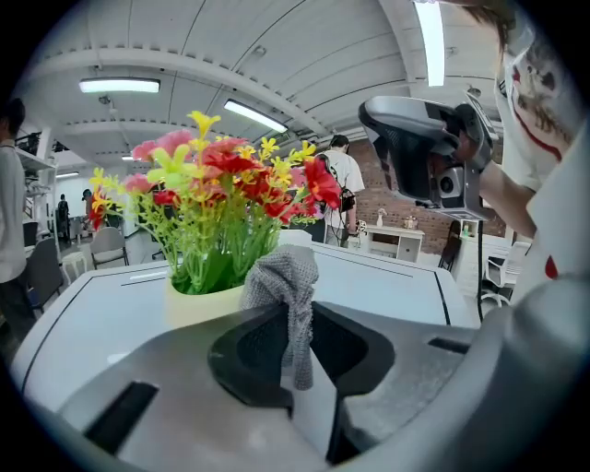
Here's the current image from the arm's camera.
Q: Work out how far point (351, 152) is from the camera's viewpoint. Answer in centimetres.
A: around 270.1 centimetres
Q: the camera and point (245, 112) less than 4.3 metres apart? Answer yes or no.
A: yes
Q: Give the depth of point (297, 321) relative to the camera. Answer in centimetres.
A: around 8.5 centimetres
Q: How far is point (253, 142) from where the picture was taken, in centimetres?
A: around 357.4 centimetres
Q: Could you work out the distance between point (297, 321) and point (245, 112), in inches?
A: around 108.5 inches
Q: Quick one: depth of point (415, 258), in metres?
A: around 1.904 metres
